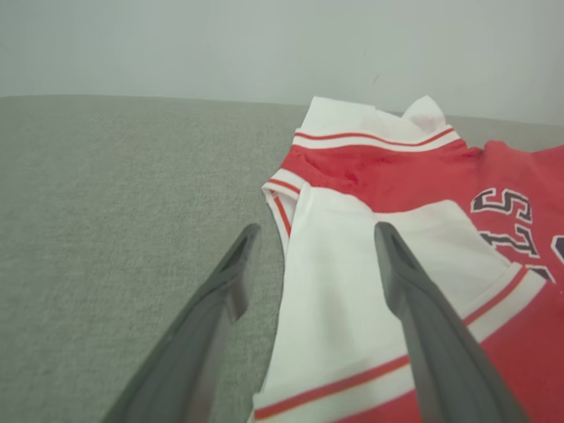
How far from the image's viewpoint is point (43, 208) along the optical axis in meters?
0.19

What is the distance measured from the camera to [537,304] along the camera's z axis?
12.8cm

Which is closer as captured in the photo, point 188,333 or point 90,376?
point 188,333

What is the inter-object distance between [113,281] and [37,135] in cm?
18.8

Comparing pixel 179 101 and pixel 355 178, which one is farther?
pixel 179 101

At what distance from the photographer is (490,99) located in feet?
1.76

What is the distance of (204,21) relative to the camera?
1.420 feet

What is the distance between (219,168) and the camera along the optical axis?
0.22 meters

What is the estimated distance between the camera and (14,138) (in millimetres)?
254

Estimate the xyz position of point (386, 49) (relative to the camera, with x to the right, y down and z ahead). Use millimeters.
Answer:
(176, -276, 472)

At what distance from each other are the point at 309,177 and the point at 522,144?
29.1cm

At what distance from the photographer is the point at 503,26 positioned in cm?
45.4

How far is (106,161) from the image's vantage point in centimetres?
22.7

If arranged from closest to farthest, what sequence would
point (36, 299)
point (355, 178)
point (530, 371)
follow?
1. point (530, 371)
2. point (36, 299)
3. point (355, 178)

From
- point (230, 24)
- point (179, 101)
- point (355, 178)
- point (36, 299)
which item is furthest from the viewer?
point (230, 24)

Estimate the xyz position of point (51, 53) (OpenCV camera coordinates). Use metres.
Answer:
(-0.334, -0.230, 0.442)

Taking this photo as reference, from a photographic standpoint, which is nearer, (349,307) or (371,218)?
(349,307)

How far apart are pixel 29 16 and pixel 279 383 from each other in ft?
1.85

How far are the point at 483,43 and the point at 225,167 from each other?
53.9 cm

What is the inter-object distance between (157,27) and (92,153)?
11.72 inches

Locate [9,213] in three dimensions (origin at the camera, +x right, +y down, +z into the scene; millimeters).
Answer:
(-168, 1, 186)

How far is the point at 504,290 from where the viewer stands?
0.13m

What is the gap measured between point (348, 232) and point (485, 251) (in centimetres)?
8.1
